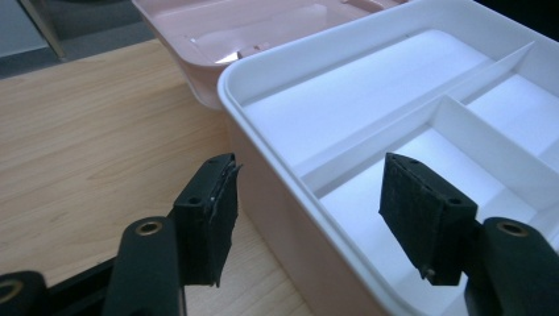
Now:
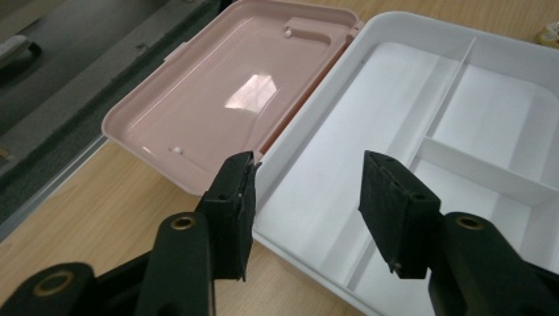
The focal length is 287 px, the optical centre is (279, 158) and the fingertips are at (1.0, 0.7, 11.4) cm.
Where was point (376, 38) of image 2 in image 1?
[429, 21]
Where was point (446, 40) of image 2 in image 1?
[501, 40]
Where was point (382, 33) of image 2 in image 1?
[439, 17]
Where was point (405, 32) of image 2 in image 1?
[461, 23]
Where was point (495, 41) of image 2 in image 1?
[553, 50]
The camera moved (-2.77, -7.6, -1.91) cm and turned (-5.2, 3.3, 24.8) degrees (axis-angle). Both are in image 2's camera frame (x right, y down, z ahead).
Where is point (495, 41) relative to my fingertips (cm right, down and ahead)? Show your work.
Same point in image 1: (553, 50)
Lens distortion: small
Corrected for the turn = (553, 50) rotated by (5.2, -3.3, -24.8) degrees = (462, -79)
Shift in y = -79 - 41 = -120 px
Pixels from centre = -79 - 158 = -237 px
Depth = (focal length · move down - pixels from centre · move ahead) / shift = (287 · (-7.6) - (-237) · (-1.91)) / (-120) = (-2181.2 - 452.67) / (-120) = -2633.87 / (-120) = 21.9 cm
Right of the camera = (x - centre x) · depth / focal length = (495 - 279) · 21.9 / 287 = 16.5 cm
Down from the camera = (y - centre y) · depth / focal length = (41 - 158) · 21.9 / 287 = -8.9 cm
From the fingertips = (right, down, depth) - fingertips = (16.5, -8.9, 21.9) - (1.0, 0.7, 11.4) = (15.5, -9.6, 10.5) cm
Between the fingers? no
